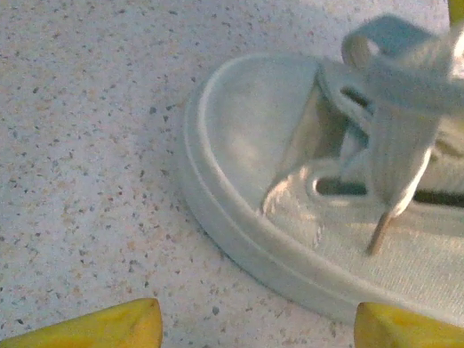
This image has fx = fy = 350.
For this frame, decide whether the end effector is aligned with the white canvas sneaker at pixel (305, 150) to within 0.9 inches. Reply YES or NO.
NO
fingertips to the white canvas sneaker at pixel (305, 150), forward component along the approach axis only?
roughly 0.049 meters
